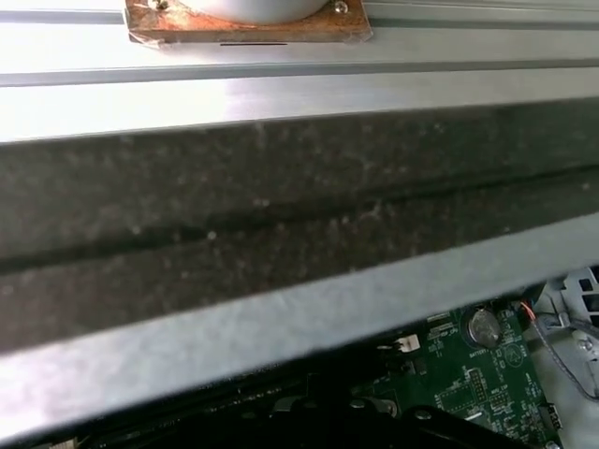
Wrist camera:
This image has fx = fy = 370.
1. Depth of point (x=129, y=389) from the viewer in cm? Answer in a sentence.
I'd estimate 2.4 cm.
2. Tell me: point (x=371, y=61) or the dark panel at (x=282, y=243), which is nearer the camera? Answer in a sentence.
It looks like the dark panel at (x=282, y=243) is nearer.
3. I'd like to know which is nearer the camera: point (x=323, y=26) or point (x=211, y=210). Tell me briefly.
Should be point (x=211, y=210).
